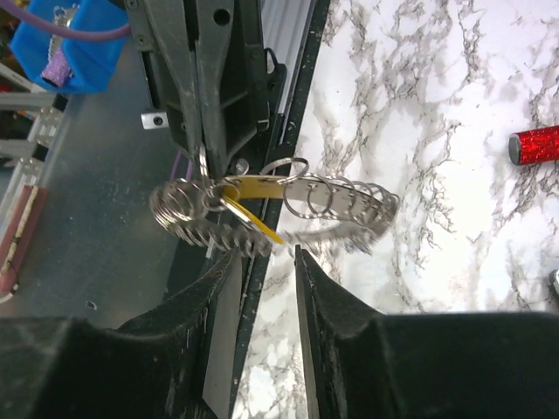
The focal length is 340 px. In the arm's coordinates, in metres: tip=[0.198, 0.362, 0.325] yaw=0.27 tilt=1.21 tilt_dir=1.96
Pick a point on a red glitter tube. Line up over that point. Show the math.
Red glitter tube: at (536, 146)
Going straight down, the gripper lands at: (352, 301)
Offset right in the image ≈ 0.222 m
Offset up in the image ≈ 0.157 m
Image right, in the arm's axes = (cos(yaw), sin(yaw)) = (cos(0.27), sin(0.27)) = (0.964, 0.267)
Image up, in the arm's axes = (-sin(yaw), cos(yaw)) = (-0.267, 0.964)
Move = offset right × image right + offset up × image up = 0.222 × (0.964, 0.267) + 0.157 × (-0.267, 0.964) = (0.172, 0.211) m
Goal = tip + move = (0.198, 0.362) + (0.172, 0.211) = (0.370, 0.573) m
Length of the move = √(0.172² + 0.211²) = 0.272 m
Lined up already (within 0.02 m)? 0.272 ≥ 0.02, so no
